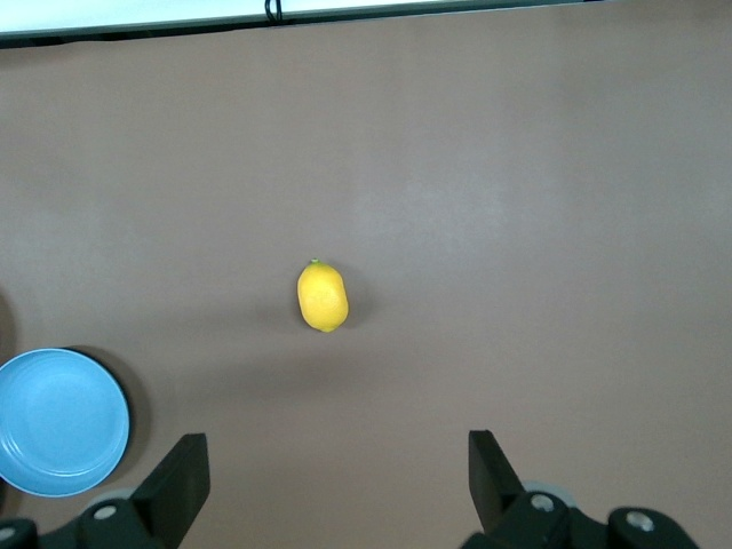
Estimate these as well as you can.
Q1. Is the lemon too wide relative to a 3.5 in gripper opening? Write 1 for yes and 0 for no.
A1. 0

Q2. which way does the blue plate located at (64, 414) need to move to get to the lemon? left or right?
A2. right

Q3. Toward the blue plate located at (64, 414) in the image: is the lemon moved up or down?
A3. down

